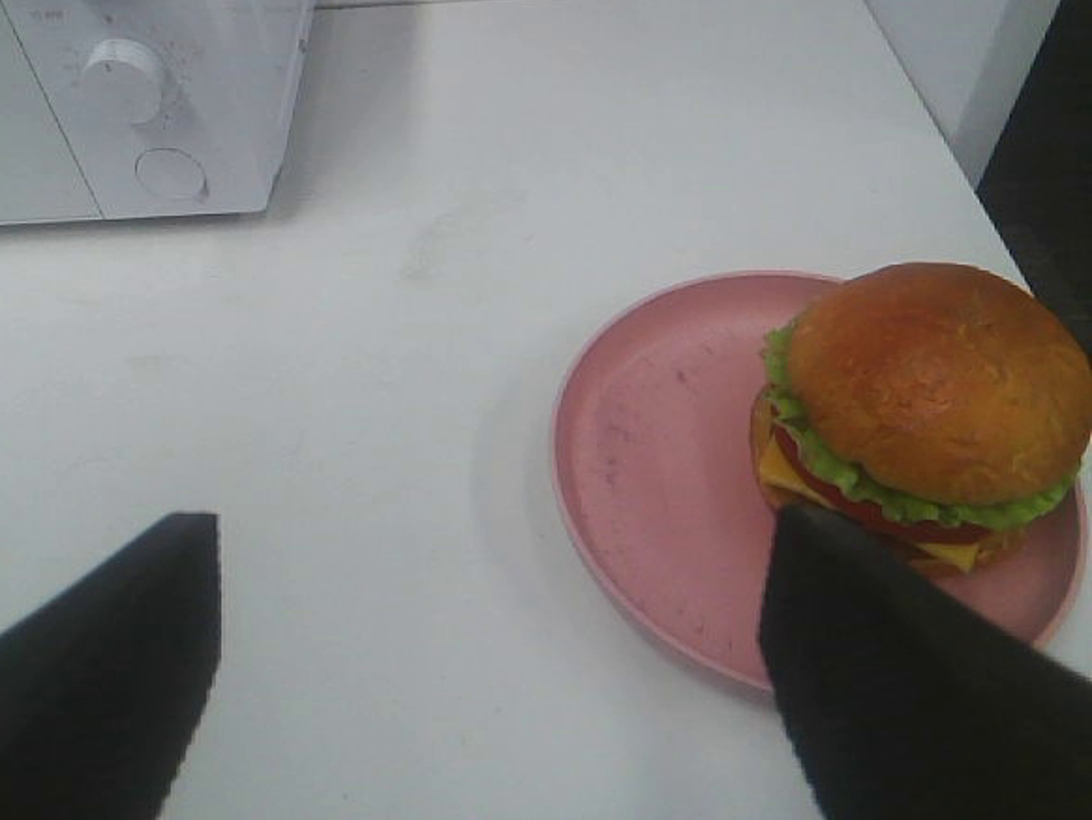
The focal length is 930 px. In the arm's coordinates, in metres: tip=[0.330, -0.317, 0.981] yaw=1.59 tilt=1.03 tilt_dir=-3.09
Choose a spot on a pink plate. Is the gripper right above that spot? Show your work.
Pink plate: pixel (642, 466)
Going straight down, the gripper lands: below the image
Offset right in the image ≈ 0.061 m
Offset up in the image ≈ 0.159 m
Image right, in the arm's axes = (cos(yaw), sin(yaw)) = (cos(1.59), sin(1.59)) = (-0.019, 1.000)
Image up, in the arm's axes = (-sin(yaw), cos(yaw)) = (-1.000, -0.019)
Move = offset right * image right + offset up * image up = 0.061 * (-0.019, 1.000) + 0.159 * (-1.000, -0.019) = (-0.160, 0.058) m
Target = tip + move = (0.330, -0.317) + (-0.160, 0.058) = (0.170, -0.259) m
Length of the move = sqrt((-0.160)^2 + 0.058^2) = 0.170 m
Lined up (within 0.02 m)? 0.170 >= 0.02, so no
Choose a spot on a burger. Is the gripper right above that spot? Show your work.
Burger: pixel (933, 408)
Going straight down, the gripper lands: below the image
Offset right in the image ≈ 0.140 m
Offset up in the image ≈ 0.119 m
Image right, in the arm's axes = (cos(yaw), sin(yaw)) = (cos(1.59), sin(1.59)) = (-0.019, 1.000)
Image up, in the arm's axes = (-sin(yaw), cos(yaw)) = (-1.000, -0.019)
Move = offset right * image right + offset up * image up = 0.140 * (-0.019, 1.000) + 0.119 * (-1.000, -0.019) = (-0.122, 0.138) m
Target = tip + move = (0.330, -0.317) + (-0.122, 0.138) = (0.208, -0.179) m
Length of the move = sqrt((-0.122)^2 + 0.138^2) = 0.184 m
Lined up (within 0.02 m)? 0.184 >= 0.02, so no
